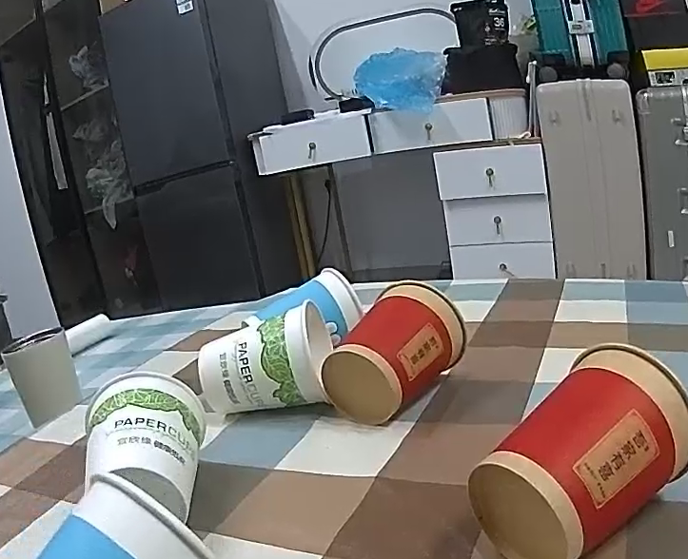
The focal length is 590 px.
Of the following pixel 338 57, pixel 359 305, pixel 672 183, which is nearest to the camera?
pixel 359 305

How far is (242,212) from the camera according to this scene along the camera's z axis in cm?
223.9

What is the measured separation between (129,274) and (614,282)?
2.481 m

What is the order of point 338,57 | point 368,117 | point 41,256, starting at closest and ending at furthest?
point 368,117 < point 338,57 < point 41,256

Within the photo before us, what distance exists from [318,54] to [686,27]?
1.507 m

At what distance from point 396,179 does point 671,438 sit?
92.40 inches

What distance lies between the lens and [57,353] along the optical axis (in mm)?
646

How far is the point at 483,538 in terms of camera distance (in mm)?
228

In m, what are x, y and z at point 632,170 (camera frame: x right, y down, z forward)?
(0.908, -0.393, 1.699)

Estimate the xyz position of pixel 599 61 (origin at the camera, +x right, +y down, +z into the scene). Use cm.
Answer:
(82.2, -76.7, 171.9)

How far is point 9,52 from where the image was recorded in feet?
8.796

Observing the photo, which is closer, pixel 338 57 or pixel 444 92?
pixel 444 92

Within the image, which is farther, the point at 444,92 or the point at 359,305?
the point at 444,92

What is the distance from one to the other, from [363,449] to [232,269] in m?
2.040

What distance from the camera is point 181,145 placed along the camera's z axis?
226.8 centimetres

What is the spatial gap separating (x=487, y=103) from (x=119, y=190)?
1681 millimetres

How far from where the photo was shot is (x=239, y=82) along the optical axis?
2291mm

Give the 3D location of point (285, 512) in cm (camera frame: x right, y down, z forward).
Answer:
(-3.0, 11.7, 27.7)

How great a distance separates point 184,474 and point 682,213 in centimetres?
182.4

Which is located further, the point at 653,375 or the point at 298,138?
the point at 298,138

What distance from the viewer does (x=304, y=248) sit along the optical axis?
8.366 ft

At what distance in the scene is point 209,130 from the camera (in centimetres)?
220.3

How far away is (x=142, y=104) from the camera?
7.524 ft
